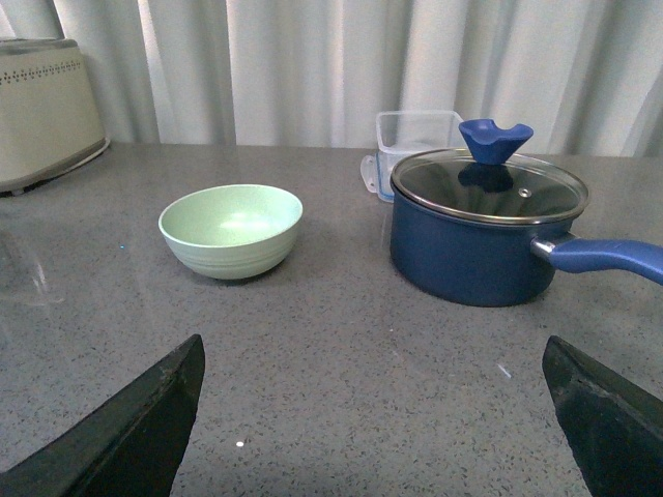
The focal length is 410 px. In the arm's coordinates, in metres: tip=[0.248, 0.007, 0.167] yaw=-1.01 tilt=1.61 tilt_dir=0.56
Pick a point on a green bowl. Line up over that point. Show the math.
Green bowl: pixel (231, 232)
Going straight down, the gripper lands: below the picture
Gap right in the picture ≈ -0.121 m
Gap up in the picture ≈ 0.331 m
Picture right, in the arm's axes = (cos(yaw), sin(yaw)) = (cos(-1.01), sin(-1.01)) = (0.532, -0.847)
Picture up, in the arm's axes = (-sin(yaw), cos(yaw)) = (0.847, 0.532)
Move = gap right * picture right + gap up * picture up = -0.121 * (0.532, -0.847) + 0.331 * (0.847, 0.532) = (0.216, 0.279) m
Goal = tip + move = (0.248, 0.007) + (0.216, 0.279) = (0.464, 0.286) m
Distance to move = sqrt(0.216^2 + 0.279^2) = 0.353 m
Lined up already (within 0.02 m)? 0.353 >= 0.02, so no
